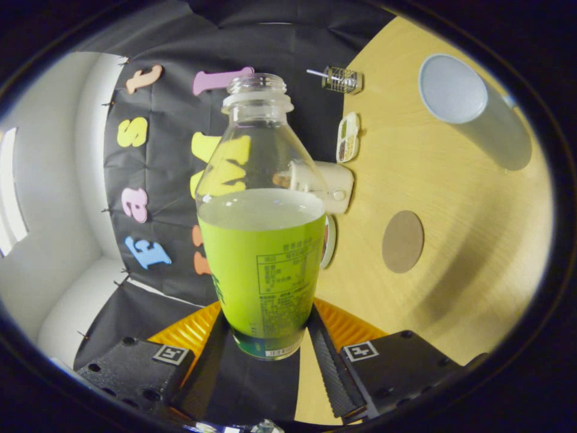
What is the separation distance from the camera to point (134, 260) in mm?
1010

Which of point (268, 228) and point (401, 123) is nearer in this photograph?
point (268, 228)

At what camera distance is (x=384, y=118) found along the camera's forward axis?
355 mm

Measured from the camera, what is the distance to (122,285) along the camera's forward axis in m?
0.91

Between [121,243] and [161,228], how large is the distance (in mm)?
491

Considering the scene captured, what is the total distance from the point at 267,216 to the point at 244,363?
1023mm

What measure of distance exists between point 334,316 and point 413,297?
17.3 cm

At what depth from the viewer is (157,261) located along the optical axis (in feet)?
3.26

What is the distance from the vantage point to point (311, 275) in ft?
0.30

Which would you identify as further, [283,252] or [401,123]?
[401,123]

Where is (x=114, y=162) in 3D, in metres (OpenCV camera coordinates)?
(-1.020, -0.386, 0.750)

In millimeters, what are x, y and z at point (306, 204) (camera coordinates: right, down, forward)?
(7, -5, 78)

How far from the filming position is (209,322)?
0.10m

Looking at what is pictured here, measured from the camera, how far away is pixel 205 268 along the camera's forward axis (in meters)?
0.98

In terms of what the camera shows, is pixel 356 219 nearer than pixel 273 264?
No

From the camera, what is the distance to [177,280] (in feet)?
3.37

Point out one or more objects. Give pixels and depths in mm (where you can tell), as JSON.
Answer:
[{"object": "clear bottle", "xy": [263, 240]}, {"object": "small white compartment box", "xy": [348, 137]}, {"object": "white cup", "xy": [464, 105]}, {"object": "round brown coaster", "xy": [402, 241], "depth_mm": 271}, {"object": "wooden table", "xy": [455, 288]}]

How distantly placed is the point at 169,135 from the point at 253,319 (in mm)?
974
